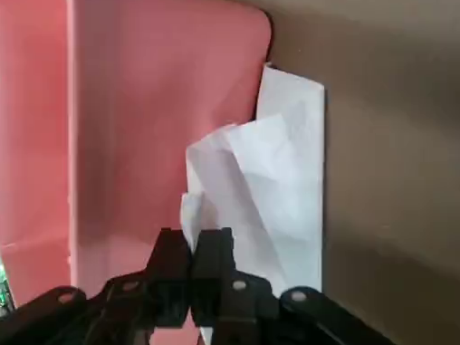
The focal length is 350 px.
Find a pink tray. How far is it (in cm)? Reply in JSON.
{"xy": [108, 67], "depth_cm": 11.9}
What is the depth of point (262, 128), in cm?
17.9
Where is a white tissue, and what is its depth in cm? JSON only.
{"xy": [254, 173], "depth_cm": 17.9}
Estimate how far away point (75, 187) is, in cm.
13.0
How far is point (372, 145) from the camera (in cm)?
14.5
